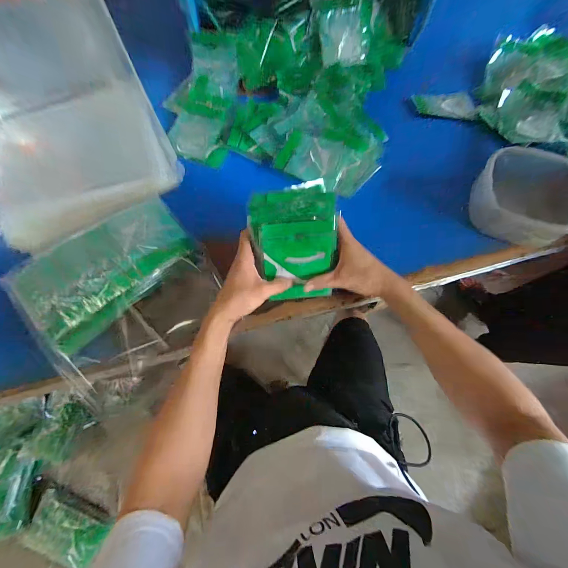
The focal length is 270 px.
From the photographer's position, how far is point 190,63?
0.607 metres

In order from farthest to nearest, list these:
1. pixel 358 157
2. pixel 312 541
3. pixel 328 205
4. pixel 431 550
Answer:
pixel 358 157
pixel 328 205
pixel 312 541
pixel 431 550

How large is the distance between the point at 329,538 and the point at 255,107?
724 mm

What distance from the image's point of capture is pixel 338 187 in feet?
1.781

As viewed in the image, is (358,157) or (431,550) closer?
(431,550)

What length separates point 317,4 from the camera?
1.974ft

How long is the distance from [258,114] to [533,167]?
52.3cm

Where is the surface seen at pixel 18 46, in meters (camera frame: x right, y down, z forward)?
(-0.534, -0.477, 0.544)

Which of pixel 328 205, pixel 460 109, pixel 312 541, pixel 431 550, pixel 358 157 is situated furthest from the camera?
pixel 460 109

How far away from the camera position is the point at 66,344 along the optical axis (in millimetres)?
400

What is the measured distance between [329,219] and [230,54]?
511mm

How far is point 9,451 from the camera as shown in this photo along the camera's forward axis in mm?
892

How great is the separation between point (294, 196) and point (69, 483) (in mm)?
1256

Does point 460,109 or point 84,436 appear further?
point 84,436

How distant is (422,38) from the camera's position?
26.65 inches

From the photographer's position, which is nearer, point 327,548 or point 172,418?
point 327,548

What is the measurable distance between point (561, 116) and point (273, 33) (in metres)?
0.666

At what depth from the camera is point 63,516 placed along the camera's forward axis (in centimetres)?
90.2

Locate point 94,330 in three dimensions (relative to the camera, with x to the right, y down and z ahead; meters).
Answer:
(-0.286, 0.071, 0.409)

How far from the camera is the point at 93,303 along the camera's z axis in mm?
396

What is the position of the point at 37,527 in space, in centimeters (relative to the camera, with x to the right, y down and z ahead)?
(-81.1, 80.1, 89.1)

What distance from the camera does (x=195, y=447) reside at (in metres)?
0.339

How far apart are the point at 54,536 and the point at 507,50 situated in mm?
1868
